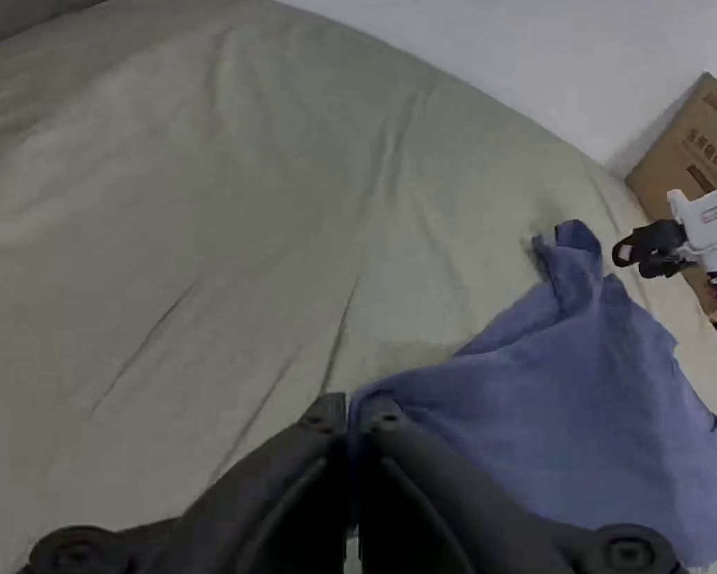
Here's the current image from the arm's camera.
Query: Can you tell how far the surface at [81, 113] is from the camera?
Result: The camera is separated from the surface at [81, 113] by 12.0 inches.
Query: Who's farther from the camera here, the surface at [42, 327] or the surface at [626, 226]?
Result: Comparing the surface at [42, 327] with the surface at [626, 226], the object at greater depth is the surface at [626, 226].
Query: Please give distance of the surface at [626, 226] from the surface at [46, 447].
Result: The Euclidean distance from the surface at [626, 226] to the surface at [46, 447] measures 41.4 inches.
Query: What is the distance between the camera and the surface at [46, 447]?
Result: The range from the camera to the surface at [46, 447] is 6.2 inches.
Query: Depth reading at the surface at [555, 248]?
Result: As far as I can tell, the surface at [555, 248] is 18.7 inches from the camera.
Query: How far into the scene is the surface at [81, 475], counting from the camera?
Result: Along the camera's viewing axis, the surface at [81, 475] is 6.3 inches out.
